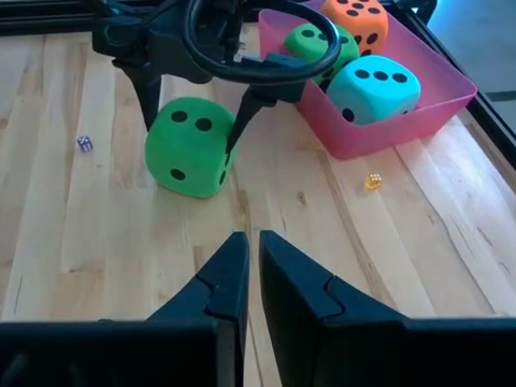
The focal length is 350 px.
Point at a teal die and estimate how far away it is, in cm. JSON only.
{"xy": [374, 89], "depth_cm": 38.3}
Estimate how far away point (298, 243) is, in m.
0.365
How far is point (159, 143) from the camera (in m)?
0.346
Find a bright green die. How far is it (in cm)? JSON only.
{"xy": [188, 160], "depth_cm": 33.8}
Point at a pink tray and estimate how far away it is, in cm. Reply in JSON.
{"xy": [350, 140], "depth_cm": 39.9}
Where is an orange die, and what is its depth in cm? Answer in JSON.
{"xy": [370, 31], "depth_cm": 47.0}
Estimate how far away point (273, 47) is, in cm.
48.3
